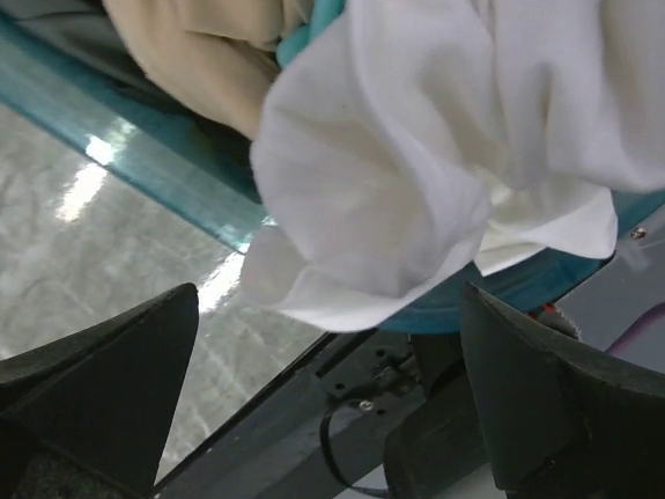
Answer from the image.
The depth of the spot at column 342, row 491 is 15 inches.
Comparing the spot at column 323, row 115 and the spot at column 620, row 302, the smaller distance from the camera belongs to the spot at column 323, row 115.
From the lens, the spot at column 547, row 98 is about 4 inches away.
